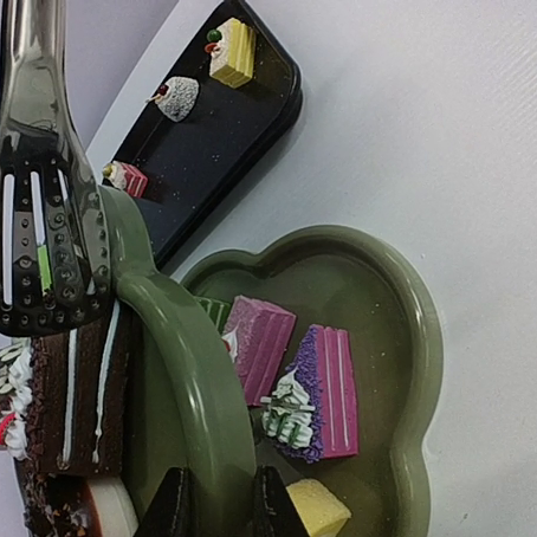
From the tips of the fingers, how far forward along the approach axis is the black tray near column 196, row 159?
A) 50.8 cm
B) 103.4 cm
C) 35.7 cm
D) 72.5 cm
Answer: C
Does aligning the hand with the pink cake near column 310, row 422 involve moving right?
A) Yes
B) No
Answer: A
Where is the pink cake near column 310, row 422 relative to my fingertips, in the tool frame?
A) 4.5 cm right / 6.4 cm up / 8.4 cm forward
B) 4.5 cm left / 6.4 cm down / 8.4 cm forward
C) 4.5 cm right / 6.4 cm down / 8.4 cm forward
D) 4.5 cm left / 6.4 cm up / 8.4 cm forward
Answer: C
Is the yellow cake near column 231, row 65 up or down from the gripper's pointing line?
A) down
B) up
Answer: B
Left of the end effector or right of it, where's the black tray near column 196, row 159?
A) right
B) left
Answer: B
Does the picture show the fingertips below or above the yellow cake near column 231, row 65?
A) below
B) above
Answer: A
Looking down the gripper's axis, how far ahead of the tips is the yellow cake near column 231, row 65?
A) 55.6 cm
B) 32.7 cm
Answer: B
